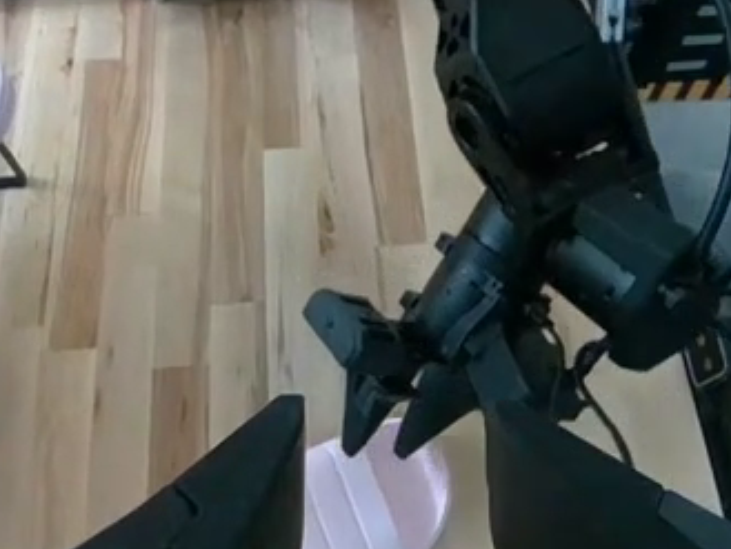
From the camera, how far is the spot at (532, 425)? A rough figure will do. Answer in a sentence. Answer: The spot at (532, 425) is at a depth of 0.09m.
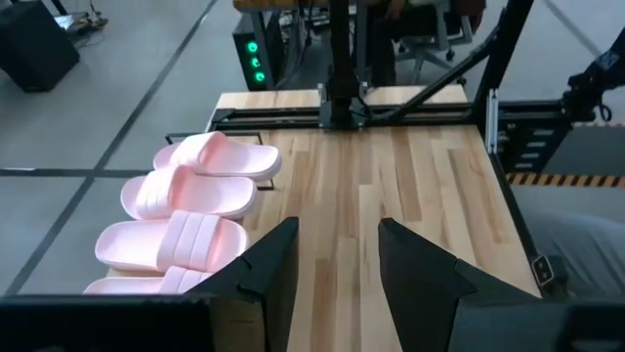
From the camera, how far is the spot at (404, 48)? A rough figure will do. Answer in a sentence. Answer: The spot at (404, 48) is at a depth of 2.26m.
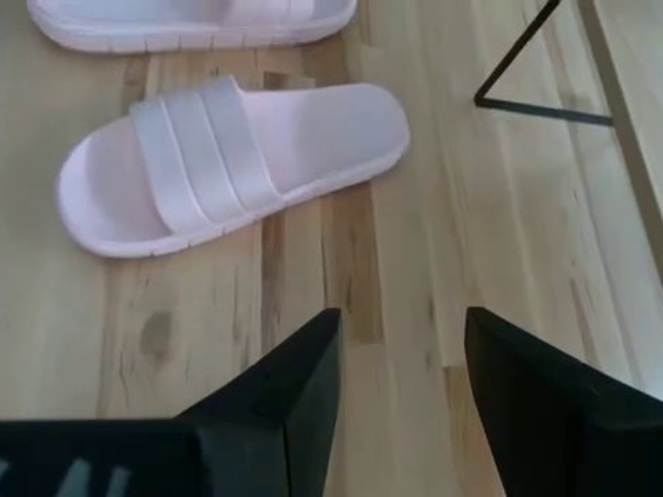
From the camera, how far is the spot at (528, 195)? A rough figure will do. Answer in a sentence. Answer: The spot at (528, 195) is at a depth of 0.40m.
